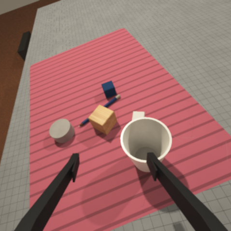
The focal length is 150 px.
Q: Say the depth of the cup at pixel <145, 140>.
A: That's 308 mm.
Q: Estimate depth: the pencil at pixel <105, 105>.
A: About 405 mm from the camera.
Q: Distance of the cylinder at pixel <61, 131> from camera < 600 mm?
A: Yes.
